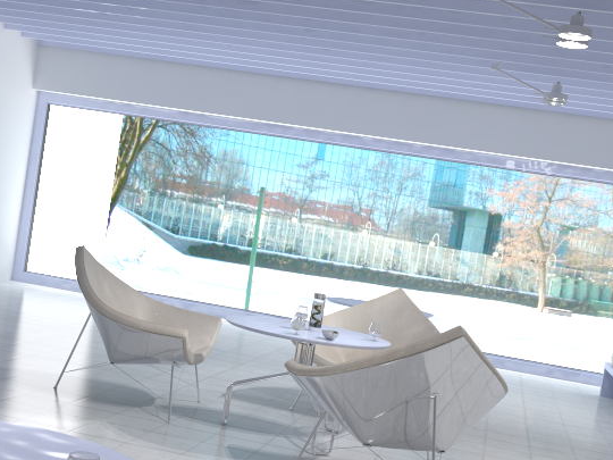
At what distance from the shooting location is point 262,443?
15.3 feet

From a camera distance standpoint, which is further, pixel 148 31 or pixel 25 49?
pixel 25 49

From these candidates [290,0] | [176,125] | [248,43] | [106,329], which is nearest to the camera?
[106,329]

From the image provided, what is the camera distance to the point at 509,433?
19.8 feet

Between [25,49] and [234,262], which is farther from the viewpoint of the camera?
[234,262]

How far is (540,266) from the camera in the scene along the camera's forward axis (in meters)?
11.1

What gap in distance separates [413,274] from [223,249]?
2256 mm

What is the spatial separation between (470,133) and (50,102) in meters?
4.35

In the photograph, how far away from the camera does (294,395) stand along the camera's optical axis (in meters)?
6.15

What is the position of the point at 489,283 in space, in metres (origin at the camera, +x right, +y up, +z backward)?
(2.05, -0.60, -11.24)

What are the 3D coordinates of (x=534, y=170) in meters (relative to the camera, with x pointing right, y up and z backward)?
(2.15, 0.55, -9.58)

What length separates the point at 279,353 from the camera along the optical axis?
804 centimetres

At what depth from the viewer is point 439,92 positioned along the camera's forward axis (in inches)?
378

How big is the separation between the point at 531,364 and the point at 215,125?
3.90 m

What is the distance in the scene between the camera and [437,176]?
11.4m

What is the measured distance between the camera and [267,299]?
1172 centimetres

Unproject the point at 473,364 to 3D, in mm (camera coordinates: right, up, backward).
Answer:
(637, -510, -3816)

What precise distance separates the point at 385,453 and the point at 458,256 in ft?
21.7

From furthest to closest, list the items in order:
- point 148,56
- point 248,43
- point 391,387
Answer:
point 148,56, point 248,43, point 391,387

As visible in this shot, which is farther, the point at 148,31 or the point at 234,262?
the point at 234,262

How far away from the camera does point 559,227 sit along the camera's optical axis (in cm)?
1111

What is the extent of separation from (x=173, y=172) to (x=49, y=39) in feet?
8.18

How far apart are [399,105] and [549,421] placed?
3946 mm
